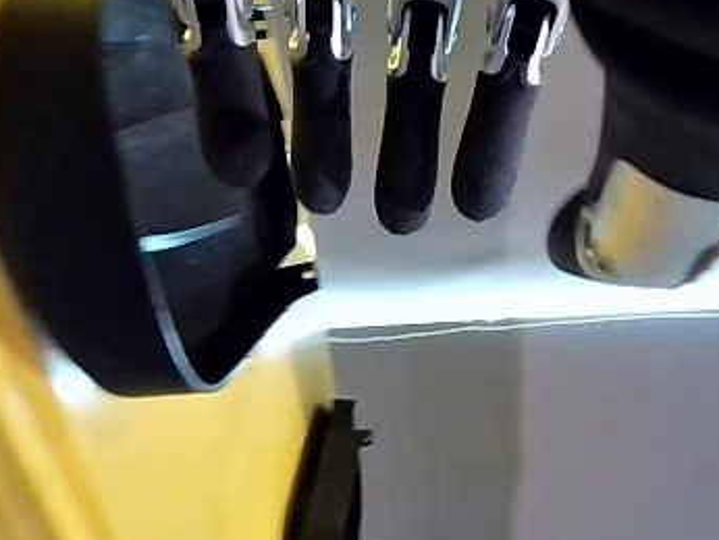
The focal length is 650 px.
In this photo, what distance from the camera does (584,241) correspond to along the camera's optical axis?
12.1 centimetres

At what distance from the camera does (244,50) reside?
152mm

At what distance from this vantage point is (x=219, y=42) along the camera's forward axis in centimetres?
13.1

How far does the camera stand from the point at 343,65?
115 mm

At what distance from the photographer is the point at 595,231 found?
112 millimetres

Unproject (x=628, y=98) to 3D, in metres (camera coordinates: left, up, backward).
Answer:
(-0.033, 0.021, -0.078)

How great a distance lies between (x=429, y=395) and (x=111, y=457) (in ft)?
3.091

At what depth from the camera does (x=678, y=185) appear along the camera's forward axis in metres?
0.086

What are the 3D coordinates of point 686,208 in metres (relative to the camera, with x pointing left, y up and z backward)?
(-0.046, 0.009, -0.090)

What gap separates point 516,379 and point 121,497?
36.97 inches

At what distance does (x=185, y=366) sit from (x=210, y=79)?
0.370 feet

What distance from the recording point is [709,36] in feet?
0.203

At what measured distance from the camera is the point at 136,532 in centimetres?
28.2

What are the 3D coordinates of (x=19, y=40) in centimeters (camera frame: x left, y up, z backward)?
(11.0, 7.4, -20.7)

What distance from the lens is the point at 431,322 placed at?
43.73 inches
